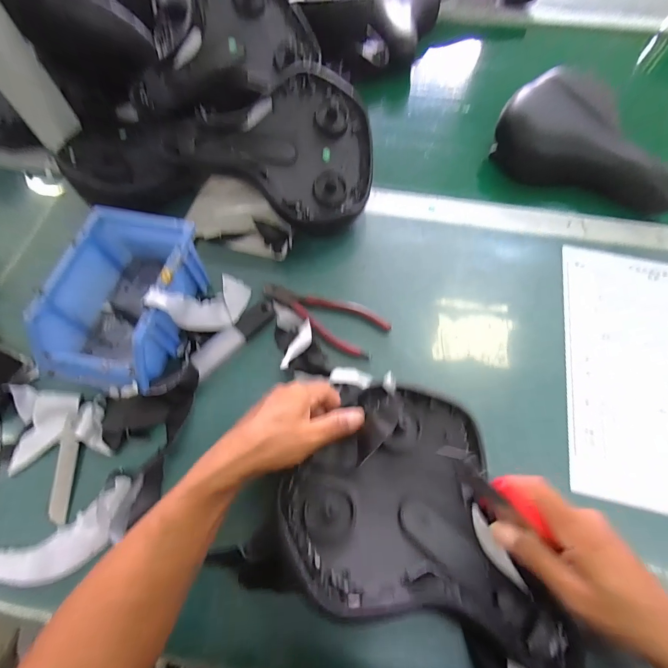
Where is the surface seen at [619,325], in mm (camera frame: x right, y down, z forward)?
(335, -10, 422)

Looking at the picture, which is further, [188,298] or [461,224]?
[461,224]

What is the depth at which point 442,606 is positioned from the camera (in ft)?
0.840

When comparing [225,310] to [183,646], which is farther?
[225,310]

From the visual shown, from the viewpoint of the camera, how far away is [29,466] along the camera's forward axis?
35.6cm

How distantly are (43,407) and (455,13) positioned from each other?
3.333 ft

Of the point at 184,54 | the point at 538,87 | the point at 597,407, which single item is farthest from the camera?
the point at 538,87

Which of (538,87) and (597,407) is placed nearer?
(597,407)

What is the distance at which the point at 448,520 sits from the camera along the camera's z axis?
0.939 feet

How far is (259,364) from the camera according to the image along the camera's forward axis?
0.397m

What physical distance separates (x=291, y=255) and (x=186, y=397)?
0.716ft

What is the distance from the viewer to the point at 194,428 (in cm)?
36.6

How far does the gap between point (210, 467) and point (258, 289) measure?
0.771ft

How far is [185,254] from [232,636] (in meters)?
0.353

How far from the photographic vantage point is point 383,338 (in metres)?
0.418

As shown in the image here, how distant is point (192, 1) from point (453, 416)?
0.573 meters

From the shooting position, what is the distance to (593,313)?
0.428 metres

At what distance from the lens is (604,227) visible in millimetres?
481

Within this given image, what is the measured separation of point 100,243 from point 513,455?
1.656 ft

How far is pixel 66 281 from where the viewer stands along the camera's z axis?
1.236 feet

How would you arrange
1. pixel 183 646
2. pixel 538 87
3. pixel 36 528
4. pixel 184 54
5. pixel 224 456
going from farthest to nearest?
1. pixel 538 87
2. pixel 184 54
3. pixel 36 528
4. pixel 183 646
5. pixel 224 456

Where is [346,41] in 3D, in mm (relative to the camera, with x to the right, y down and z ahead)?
(21, -490, 602)

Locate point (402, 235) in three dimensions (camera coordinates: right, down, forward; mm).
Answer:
(92, -131, 479)
